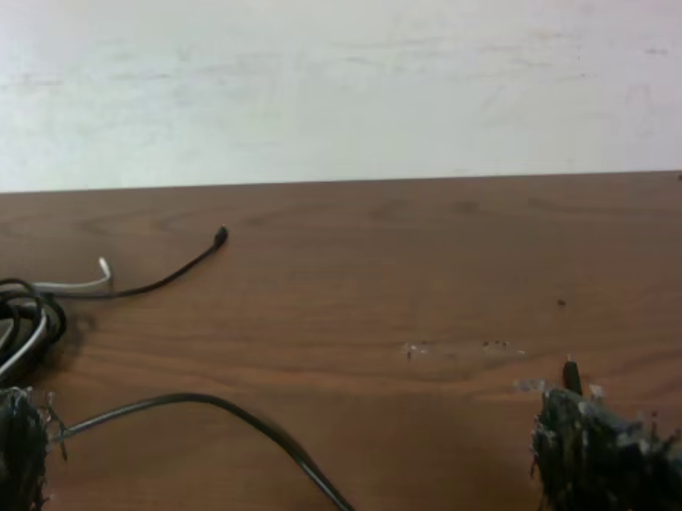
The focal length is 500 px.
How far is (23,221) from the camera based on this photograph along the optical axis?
1.789 feet

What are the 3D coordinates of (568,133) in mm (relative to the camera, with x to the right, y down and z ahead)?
(239, -130, 560)

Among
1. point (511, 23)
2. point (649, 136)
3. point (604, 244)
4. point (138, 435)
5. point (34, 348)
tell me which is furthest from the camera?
point (649, 136)

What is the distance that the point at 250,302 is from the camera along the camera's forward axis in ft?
1.330

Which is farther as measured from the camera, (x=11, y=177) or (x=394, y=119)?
(x=11, y=177)

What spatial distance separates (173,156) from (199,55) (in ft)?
0.403

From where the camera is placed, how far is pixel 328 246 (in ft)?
1.567

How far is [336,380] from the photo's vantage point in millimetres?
331

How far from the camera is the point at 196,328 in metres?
0.377

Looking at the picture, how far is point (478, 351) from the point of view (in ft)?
1.161

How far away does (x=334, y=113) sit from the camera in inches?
21.69

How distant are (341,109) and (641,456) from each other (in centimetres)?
51.0

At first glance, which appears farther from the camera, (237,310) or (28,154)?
(28,154)

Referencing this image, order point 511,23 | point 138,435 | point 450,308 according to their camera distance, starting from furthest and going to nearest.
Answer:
point 511,23 → point 450,308 → point 138,435

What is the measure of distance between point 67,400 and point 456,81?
468mm

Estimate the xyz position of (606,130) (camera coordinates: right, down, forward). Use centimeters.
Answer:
(27.7, -13.2, 55.8)

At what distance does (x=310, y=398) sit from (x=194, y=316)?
0.428ft

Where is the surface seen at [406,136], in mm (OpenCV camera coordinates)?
(71, -132, 562)

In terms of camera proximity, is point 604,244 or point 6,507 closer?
point 6,507

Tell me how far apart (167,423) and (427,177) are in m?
0.405

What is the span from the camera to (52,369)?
338mm

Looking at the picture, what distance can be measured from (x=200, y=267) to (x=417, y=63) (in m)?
0.305

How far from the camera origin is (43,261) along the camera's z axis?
469mm
